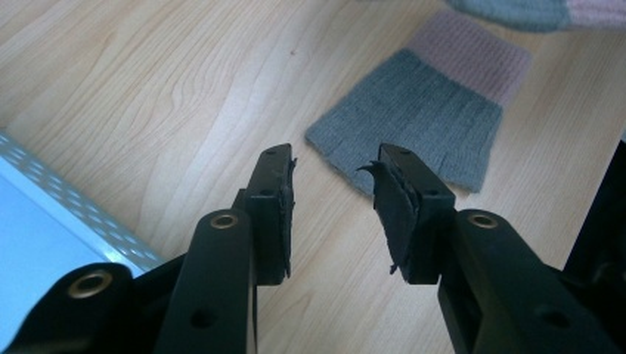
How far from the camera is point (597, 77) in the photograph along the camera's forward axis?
248 millimetres

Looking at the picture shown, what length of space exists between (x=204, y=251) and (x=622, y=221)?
30.5 cm

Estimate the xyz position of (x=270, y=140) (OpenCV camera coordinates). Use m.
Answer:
(-0.028, -0.024, 0.219)

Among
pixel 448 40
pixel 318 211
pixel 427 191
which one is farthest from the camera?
pixel 448 40

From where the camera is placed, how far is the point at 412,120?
227mm

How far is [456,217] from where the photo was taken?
0.076m

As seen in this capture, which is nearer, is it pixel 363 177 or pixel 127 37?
pixel 363 177

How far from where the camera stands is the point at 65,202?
146mm

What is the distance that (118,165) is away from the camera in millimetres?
209

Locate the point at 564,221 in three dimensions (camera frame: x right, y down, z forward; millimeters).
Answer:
(168, 30, 210)

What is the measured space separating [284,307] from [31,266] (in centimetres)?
15.1

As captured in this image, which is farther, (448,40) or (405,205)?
(448,40)

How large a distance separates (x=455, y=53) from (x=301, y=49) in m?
0.120

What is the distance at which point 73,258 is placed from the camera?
0.189m

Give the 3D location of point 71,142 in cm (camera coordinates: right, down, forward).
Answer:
(-16.2, -2.3, 21.4)

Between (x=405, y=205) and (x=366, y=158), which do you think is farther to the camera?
(x=366, y=158)

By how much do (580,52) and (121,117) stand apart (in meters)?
0.354

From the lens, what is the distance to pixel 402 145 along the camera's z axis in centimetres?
22.0

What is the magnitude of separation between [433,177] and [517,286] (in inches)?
1.45

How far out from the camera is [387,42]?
25.0 centimetres

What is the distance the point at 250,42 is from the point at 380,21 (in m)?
0.106

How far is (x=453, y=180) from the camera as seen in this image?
0.700ft

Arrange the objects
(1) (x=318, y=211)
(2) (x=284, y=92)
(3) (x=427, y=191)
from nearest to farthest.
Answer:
1. (3) (x=427, y=191)
2. (1) (x=318, y=211)
3. (2) (x=284, y=92)
